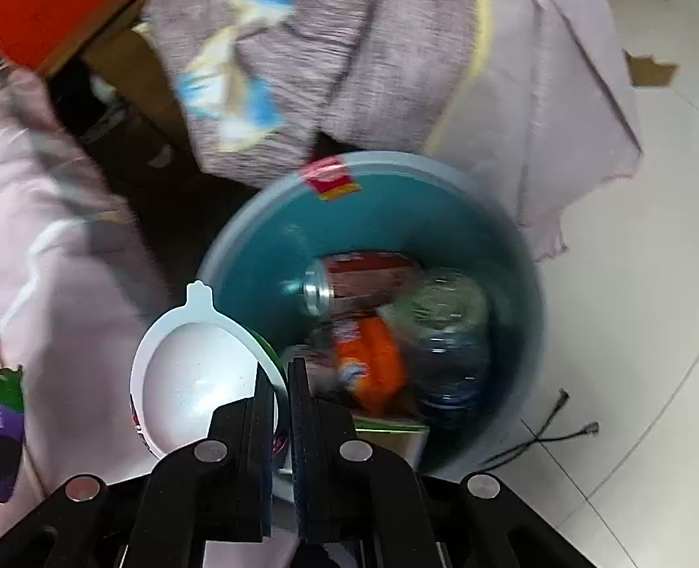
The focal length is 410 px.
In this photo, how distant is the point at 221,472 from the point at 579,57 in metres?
0.450

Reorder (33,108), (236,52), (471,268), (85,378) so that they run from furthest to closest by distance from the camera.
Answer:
(33,108) → (471,268) → (236,52) → (85,378)

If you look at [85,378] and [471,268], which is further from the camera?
[471,268]

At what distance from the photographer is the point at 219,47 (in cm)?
29.5

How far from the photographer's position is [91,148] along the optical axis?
1.791ft

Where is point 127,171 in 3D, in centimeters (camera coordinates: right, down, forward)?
(-37.5, -19.4, 61.0)

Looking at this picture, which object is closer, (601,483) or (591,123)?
(591,123)

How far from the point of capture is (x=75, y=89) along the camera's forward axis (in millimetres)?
469

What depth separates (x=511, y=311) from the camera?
0.806ft

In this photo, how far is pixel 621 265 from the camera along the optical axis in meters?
0.599

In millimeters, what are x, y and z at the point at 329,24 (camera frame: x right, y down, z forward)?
(-7, -189, 257)

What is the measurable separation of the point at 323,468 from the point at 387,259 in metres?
0.301

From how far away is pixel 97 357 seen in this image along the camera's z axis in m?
0.208

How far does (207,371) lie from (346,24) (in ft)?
0.831

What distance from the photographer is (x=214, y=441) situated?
77 millimetres

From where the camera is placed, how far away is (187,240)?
2.509 ft

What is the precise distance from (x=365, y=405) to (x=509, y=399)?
0.346 feet

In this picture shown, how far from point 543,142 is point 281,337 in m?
0.343

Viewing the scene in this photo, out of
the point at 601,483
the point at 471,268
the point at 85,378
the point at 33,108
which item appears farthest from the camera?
the point at 601,483

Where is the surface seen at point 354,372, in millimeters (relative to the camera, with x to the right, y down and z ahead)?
(4, 61, 282)

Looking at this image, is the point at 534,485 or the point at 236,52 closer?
the point at 236,52

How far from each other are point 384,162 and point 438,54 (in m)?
0.095

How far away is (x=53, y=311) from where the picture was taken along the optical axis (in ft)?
0.711
